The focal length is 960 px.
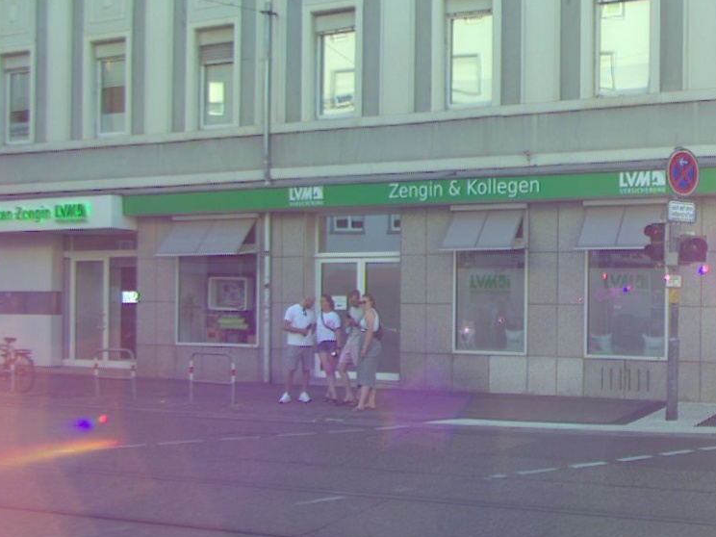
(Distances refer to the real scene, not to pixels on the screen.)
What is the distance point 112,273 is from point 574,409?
540 inches

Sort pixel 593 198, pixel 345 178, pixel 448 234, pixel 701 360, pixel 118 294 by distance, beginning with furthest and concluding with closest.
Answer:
pixel 118 294, pixel 345 178, pixel 448 234, pixel 593 198, pixel 701 360

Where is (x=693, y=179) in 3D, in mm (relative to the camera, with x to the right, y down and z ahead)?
(4697, -1221, 12865)

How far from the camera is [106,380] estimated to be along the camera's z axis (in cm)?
2038

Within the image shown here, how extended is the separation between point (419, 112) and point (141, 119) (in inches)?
267

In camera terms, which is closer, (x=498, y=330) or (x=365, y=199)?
(x=498, y=330)

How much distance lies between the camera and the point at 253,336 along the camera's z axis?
65.2 ft

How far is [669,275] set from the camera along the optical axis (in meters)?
12.9

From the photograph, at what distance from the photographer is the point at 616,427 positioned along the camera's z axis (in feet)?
39.7

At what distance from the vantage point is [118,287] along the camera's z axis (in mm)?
24277

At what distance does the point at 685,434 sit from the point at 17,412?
9.55 meters

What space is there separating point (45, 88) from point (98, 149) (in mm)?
2124

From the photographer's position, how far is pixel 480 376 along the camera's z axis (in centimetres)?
1679

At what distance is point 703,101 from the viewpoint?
14.8 meters

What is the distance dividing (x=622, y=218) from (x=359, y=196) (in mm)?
5015

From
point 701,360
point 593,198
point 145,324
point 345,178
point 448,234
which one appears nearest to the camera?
point 701,360

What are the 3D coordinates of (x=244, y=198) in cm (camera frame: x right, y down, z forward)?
(-211, -130, 1932)

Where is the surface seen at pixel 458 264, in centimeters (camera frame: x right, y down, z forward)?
(183, -7, 1718)

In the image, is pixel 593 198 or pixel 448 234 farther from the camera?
pixel 448 234

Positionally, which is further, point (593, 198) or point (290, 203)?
point (290, 203)

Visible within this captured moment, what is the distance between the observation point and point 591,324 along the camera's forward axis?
51.5 feet

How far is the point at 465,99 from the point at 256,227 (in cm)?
492

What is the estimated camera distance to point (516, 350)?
54.0 ft
